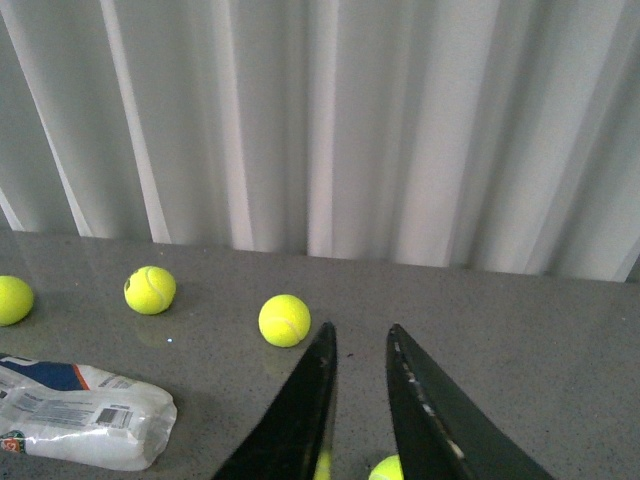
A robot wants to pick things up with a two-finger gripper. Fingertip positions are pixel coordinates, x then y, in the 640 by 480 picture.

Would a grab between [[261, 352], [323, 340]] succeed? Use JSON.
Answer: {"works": false, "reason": "misses"}

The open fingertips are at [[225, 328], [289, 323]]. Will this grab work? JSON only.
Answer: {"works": false, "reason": "finger_hits_object"}

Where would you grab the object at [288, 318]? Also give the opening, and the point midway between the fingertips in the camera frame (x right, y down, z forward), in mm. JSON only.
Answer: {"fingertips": [[251, 324], [318, 321]], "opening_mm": 86, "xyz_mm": [-46, 101, 517]}

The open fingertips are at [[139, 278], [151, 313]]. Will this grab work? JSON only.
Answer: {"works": true}

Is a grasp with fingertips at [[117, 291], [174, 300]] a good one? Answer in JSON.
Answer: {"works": true}

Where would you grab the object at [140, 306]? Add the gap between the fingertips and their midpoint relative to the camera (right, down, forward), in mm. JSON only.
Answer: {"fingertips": [[116, 298], [180, 291]], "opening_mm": 86, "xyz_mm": [-240, 70, 557]}

